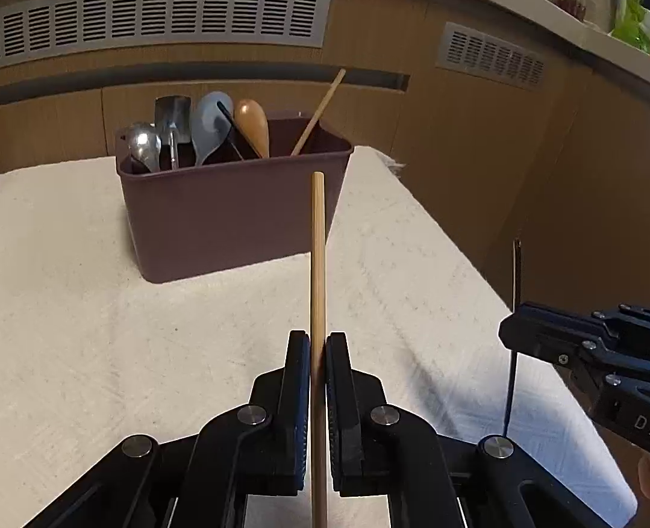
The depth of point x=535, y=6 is 44.2 cm.
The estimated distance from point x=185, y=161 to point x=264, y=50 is 22.5 cm.
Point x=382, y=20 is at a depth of 43.1 cm.
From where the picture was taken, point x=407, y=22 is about 44.3 cm away.
